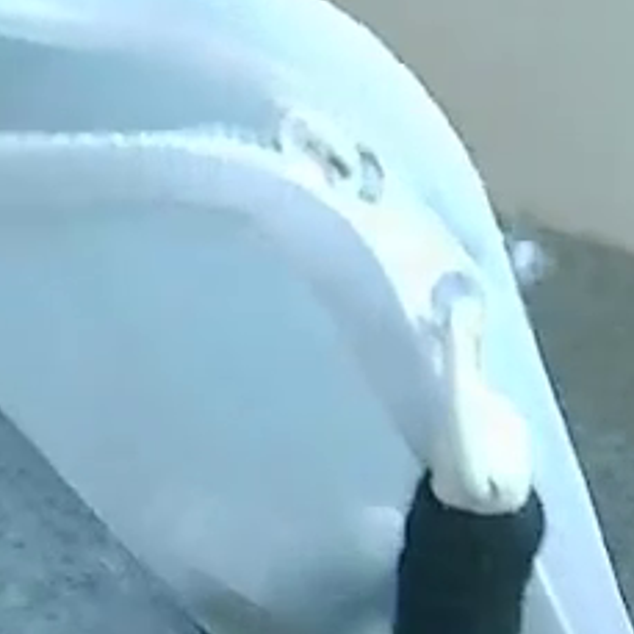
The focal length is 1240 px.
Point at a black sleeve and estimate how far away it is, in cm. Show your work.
Pixel: (460, 588)
Endpoints: (397, 581), (522, 605)
Size in the image = sqrt((522 - 397)^2 + (605 - 581)^2) = 127 px
True size: about 1.5 cm
Distance from the camera = focal length * true size / size in the image = 1240 * 1.5 / 127 = 14.6 cm
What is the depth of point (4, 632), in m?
0.335
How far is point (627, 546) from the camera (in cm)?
38.8
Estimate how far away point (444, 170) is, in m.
0.141
